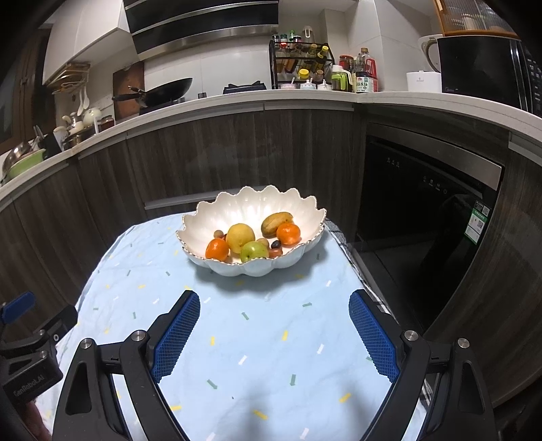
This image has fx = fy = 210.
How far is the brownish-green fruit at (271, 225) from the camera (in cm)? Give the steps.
True size ≈ 7.3 cm
Edge pixels: (262, 234), (288, 212)
Apparent size = √((288 - 262)² + (234 - 212)²) = 34 px
Distance = focal length · true size / apparent size = 210 · 7.3 / 34 = 45.1 cm
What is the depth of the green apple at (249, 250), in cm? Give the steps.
True size ≈ 4.7 cm
Edge pixels: (239, 253), (267, 247)
Apparent size = √((267 - 239)² + (253 - 247)²) = 29 px
Distance = focal length · true size / apparent size = 210 · 4.7 / 29 = 34.0 cm
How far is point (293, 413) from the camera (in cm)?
16.0
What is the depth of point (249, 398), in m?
0.179
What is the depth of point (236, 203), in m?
0.505
